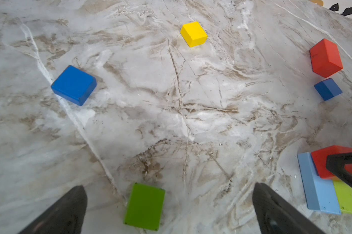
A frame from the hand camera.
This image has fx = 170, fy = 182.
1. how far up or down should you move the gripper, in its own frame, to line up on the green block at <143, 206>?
Down by 5.2 cm
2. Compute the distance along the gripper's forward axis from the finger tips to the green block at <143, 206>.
2.9 cm
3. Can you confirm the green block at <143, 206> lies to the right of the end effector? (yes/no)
No
